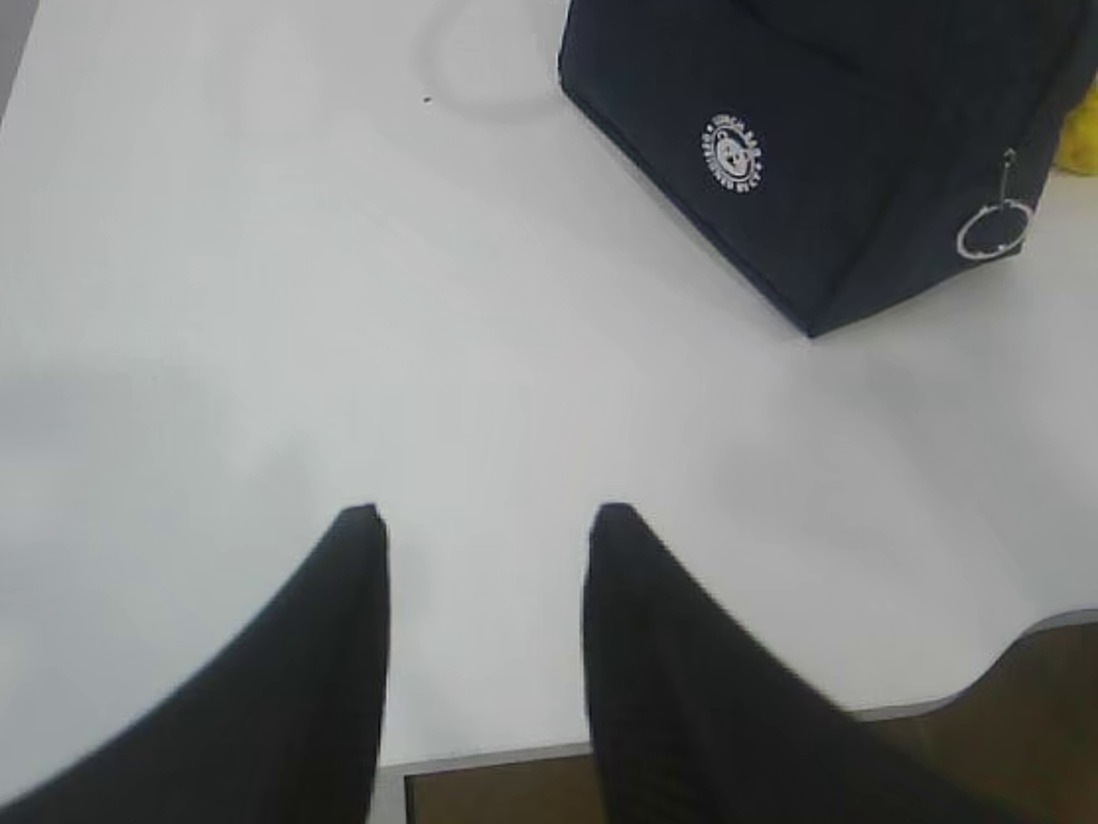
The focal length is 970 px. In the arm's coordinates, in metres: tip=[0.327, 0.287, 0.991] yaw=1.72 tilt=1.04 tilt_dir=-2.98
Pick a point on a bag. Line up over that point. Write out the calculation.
Bag: pixel (823, 97)
Where the gripper would land: below the picture
Gap right in the picture ≈ 0.123 m
Gap up in the picture ≈ 0.237 m
Picture right, in the arm's axes = (cos(yaw), sin(yaw)) = (cos(1.72), sin(1.72)) = (-0.149, 0.989)
Picture up, in the arm's axes = (-sin(yaw), cos(yaw)) = (-0.989, -0.149)
Move = gap right * picture right + gap up * picture up = 0.123 * (-0.149, 0.989) + 0.237 * (-0.989, -0.149) = (-0.253, 0.086) m
New position = tip + move = (0.327, 0.287) + (-0.253, 0.086) = (0.074, 0.373) m
Length of the move = sqrt((-0.253)^2 + 0.086^2) = 0.267 m
Lined up to begin with (within 0.02 m)? 0.267 >= 0.02, so no
